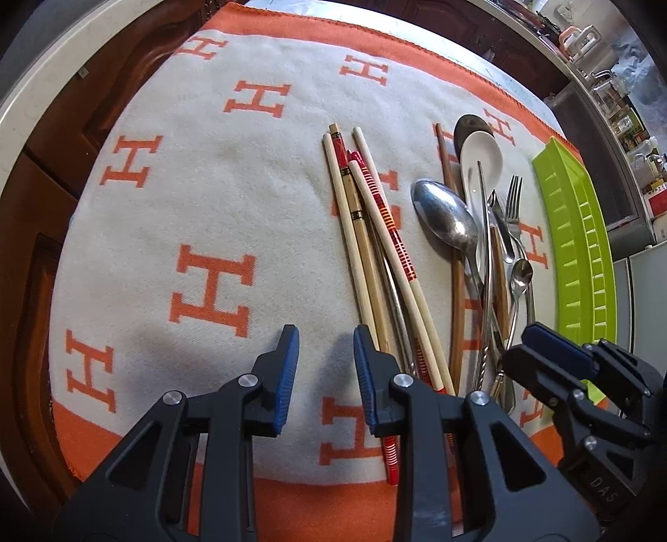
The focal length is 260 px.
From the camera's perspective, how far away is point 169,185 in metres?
0.133

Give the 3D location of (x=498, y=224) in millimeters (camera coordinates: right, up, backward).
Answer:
(131, 29, -164)

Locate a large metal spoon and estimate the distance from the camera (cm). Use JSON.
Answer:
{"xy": [446, 217], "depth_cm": 15.2}

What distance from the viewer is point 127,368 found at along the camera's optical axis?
102 mm

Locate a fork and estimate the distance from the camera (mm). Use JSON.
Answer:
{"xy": [513, 196], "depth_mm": 174}

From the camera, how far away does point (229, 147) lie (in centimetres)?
14.6

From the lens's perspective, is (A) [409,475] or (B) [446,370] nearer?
(A) [409,475]

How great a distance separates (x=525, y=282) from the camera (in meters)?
0.159

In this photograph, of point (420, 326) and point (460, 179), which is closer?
point (420, 326)

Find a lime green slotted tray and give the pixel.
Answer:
(583, 233)

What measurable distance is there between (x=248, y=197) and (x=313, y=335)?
3.35 inches

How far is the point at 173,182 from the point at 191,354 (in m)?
0.102

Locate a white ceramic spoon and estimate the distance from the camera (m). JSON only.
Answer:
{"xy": [490, 151], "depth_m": 0.162}

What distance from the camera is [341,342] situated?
13.0 cm

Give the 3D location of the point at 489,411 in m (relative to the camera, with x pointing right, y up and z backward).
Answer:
(0.049, -0.045, -0.056)

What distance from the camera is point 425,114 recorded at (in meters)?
0.190

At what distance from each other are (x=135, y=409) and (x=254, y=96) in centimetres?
22.5

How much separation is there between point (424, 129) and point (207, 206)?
0.578ft

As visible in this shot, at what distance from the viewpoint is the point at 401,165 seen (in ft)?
0.549

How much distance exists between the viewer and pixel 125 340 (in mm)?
106

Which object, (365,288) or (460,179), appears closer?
(365,288)
